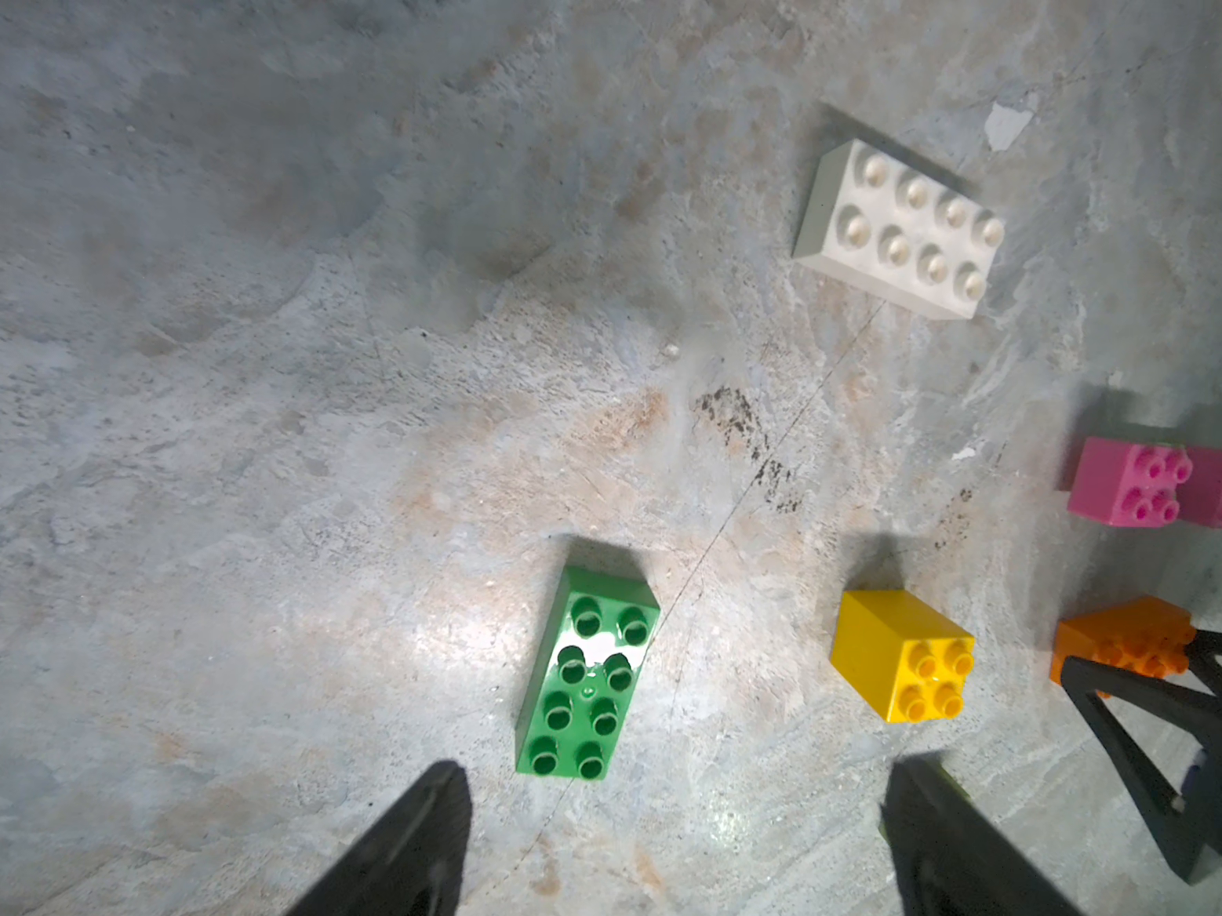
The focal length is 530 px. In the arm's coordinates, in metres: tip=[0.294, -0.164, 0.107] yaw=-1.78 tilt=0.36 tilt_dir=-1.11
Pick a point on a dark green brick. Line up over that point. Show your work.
Dark green brick: at (587, 676)
Going straight down, the gripper lands at: (602, 574)
Gap right in the image ≈ -0.007 m
Gap up in the image ≈ -0.030 m
Image right, in the arm's axes = (cos(yaw), sin(yaw)) = (cos(-1.78), sin(-1.78)) = (-0.208, -0.978)
Image up, in the arm's axes = (-sin(yaw), cos(yaw)) = (0.978, -0.208)
Move = gap right * image right + gap up * image up = -0.007 * (-0.208, -0.978) + (-0.030) * (0.978, -0.208) = (-0.028, 0.013) m
Target = tip + move = (0.294, -0.164) + (-0.028, 0.013) = (0.266, -0.151) m
Distance to move = sqrt((-0.028)^2 + 0.013^2) = 0.031 m
Lined up before the move (within 0.02 m)? 0.031 >= 0.02, so no
